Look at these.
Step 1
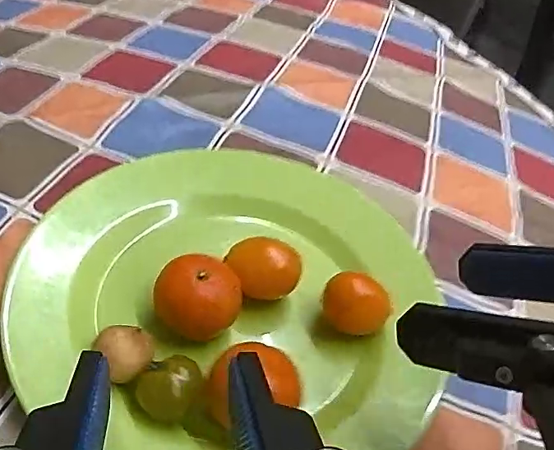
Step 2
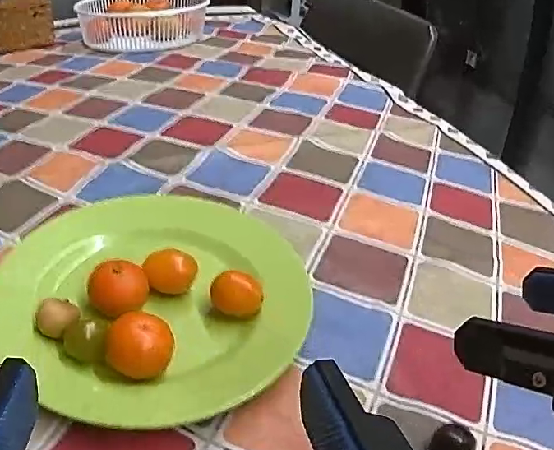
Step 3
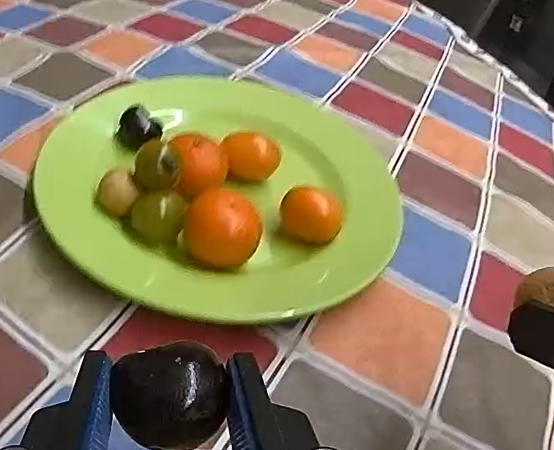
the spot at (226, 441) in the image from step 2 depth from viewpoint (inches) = 10.1
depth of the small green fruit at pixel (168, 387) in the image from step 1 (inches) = 7.4
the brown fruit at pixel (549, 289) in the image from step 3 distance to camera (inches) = 6.4
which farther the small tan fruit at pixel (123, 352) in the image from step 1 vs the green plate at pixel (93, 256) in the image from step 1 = green plate
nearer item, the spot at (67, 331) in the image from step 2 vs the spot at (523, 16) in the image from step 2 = spot at (67, 331) in the image from step 2
